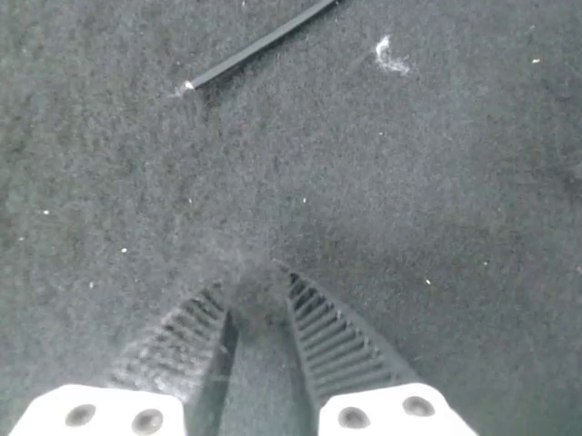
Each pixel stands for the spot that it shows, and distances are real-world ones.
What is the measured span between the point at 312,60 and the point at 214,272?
77 mm

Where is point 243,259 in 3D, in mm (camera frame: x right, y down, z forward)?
(-14, 15, 134)

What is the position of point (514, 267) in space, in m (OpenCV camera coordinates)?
(0.072, 0.017, 0.131)

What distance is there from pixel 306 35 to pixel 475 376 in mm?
123

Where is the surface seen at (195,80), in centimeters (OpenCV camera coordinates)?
(-3.0, -4.4, 13.8)

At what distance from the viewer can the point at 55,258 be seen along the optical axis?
0.136m

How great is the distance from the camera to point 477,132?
0.436 ft

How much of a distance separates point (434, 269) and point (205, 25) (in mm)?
110

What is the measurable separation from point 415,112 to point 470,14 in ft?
0.121

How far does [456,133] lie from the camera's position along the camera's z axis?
0.133 metres

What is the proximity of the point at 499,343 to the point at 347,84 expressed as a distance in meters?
0.096

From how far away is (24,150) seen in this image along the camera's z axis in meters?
0.139

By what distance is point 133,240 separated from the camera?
0.445 feet

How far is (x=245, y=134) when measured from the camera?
0.135 m

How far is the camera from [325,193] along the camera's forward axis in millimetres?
134

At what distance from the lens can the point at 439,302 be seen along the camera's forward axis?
0.132 m

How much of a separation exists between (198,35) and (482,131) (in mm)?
98

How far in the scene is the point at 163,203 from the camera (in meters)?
0.135
